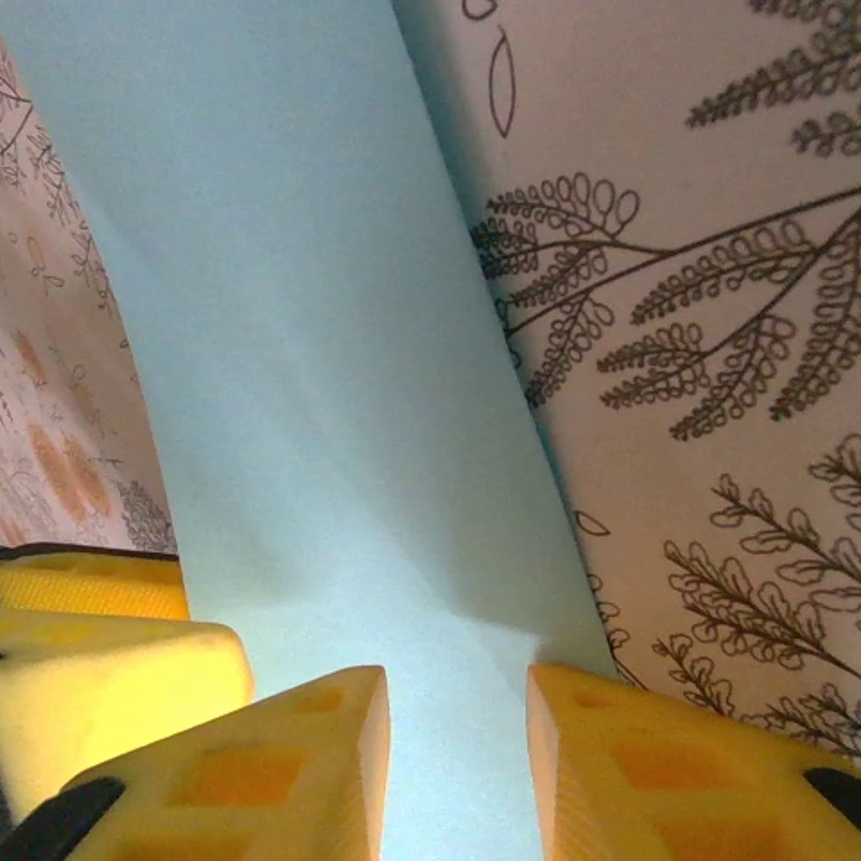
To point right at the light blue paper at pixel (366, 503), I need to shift 14 millimeters to the left and 18 millimeters up.
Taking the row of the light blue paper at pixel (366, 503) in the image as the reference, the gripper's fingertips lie below it.
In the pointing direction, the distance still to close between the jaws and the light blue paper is 20 millimeters.
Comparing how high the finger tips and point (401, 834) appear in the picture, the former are higher.
